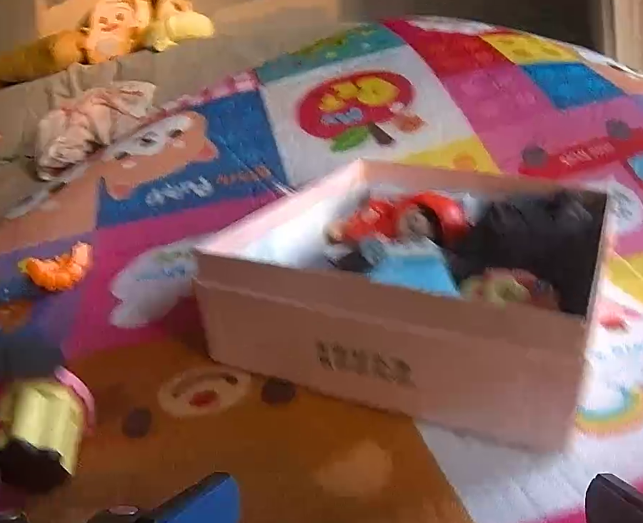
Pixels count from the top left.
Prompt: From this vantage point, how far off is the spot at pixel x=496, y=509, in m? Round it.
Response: about 0.18 meters

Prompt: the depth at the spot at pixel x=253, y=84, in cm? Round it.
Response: about 64 centimeters

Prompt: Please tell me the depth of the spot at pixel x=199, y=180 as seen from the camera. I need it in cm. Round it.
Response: about 52 centimeters

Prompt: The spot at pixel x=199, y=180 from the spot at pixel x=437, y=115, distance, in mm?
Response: about 252 millimeters

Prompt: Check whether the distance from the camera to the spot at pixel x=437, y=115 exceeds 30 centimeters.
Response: yes

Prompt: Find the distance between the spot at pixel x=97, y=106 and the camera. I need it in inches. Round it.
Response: about 48 inches

